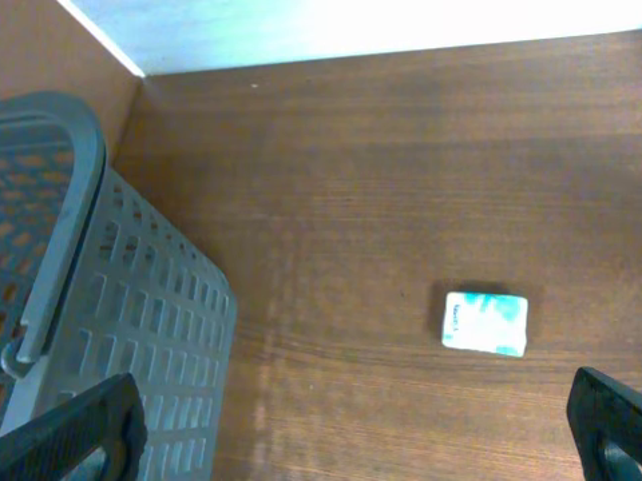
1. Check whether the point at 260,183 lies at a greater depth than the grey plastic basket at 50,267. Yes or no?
Yes
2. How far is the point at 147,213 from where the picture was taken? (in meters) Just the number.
0.345
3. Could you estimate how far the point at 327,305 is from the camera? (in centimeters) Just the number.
49.2
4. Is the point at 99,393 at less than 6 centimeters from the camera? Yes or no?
No
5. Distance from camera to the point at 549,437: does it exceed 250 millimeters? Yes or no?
Yes
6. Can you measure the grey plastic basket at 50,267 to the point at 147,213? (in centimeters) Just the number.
10.7
